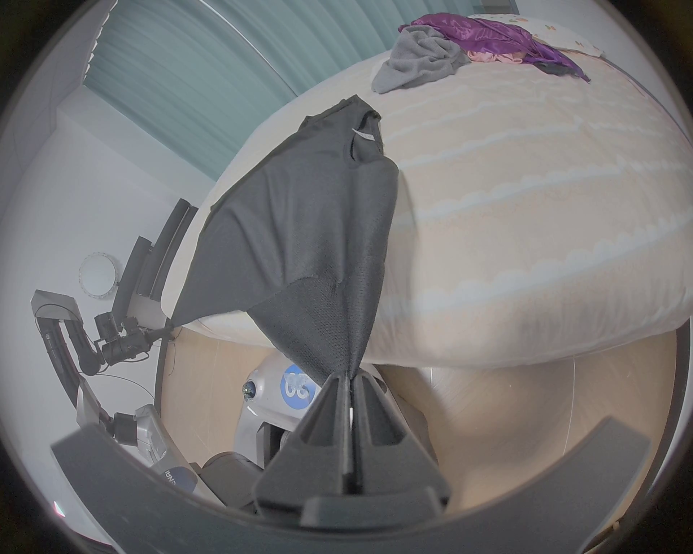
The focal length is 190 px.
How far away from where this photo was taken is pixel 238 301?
23.6 cm

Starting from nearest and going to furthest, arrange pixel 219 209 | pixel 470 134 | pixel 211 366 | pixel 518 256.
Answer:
pixel 518 256, pixel 470 134, pixel 219 209, pixel 211 366

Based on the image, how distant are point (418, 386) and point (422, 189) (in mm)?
485

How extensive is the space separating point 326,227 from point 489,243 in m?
0.147

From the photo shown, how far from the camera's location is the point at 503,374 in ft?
1.129

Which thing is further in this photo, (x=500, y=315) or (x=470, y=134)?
(x=470, y=134)

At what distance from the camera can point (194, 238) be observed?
0.592 meters

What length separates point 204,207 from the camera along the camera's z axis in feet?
2.436

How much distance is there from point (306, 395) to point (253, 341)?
0.520ft

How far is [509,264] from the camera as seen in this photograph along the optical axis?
0.102 m

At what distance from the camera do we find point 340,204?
194 millimetres

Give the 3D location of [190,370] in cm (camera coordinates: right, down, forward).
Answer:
(-125.3, 75.6, 113.4)

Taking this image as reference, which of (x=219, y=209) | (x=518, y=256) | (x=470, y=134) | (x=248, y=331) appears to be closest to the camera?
(x=518, y=256)

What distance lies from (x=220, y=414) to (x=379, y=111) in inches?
55.91

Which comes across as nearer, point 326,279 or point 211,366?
point 326,279

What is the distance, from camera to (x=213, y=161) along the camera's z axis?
5.705 feet

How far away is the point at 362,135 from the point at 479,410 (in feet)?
2.057

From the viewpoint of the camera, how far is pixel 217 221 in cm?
41.0

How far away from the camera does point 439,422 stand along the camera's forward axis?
1.222 ft

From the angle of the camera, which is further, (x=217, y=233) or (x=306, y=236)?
(x=217, y=233)

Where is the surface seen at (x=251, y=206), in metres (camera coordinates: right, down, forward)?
(-0.176, -0.131, 0.314)

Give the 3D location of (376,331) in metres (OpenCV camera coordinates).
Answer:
(0.025, 0.043, 0.145)

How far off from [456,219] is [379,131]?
0.676 feet
